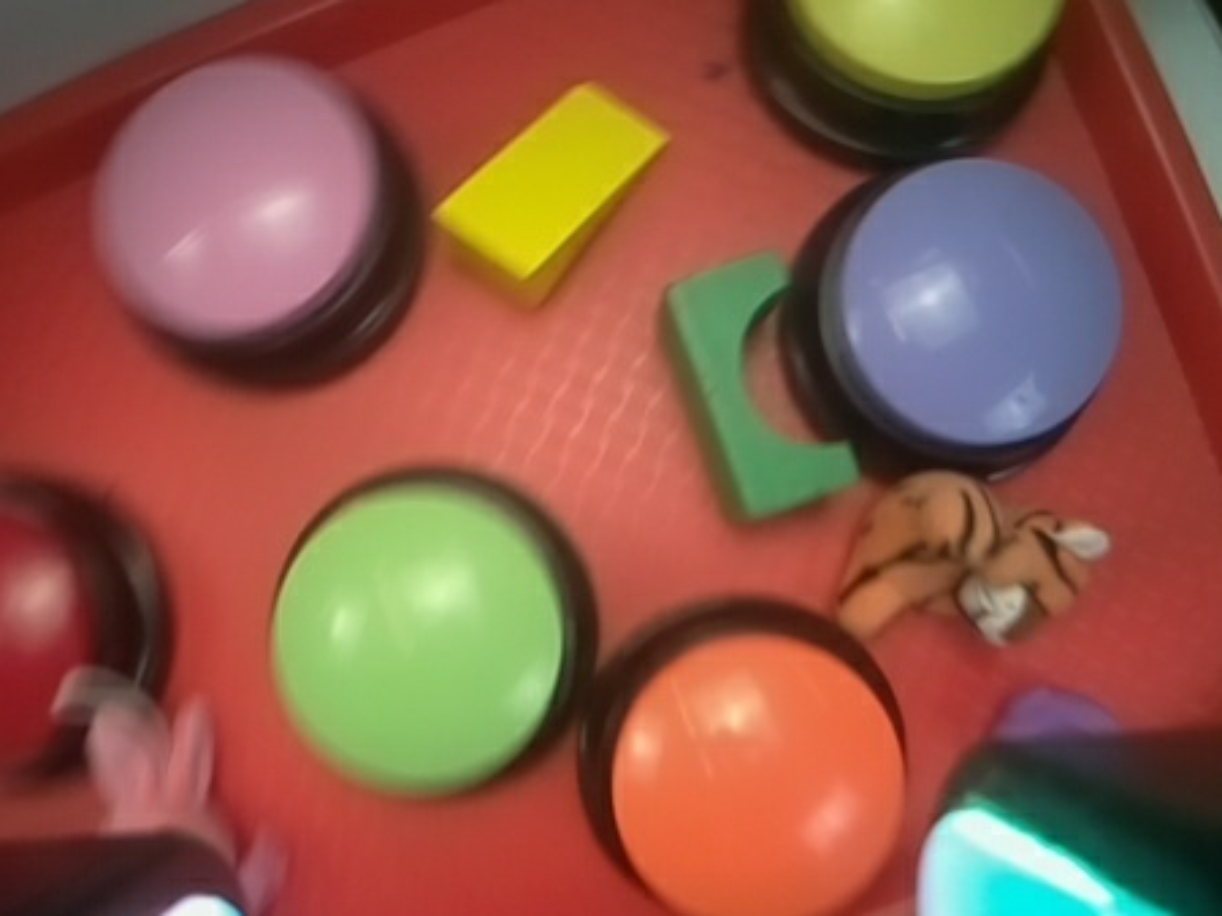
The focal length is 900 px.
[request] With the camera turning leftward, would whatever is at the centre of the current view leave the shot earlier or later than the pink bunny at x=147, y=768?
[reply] Earlier.
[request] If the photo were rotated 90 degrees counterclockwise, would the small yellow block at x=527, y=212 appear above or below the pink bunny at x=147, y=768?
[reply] Above.
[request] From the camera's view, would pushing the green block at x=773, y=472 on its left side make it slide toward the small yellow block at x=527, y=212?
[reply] No.
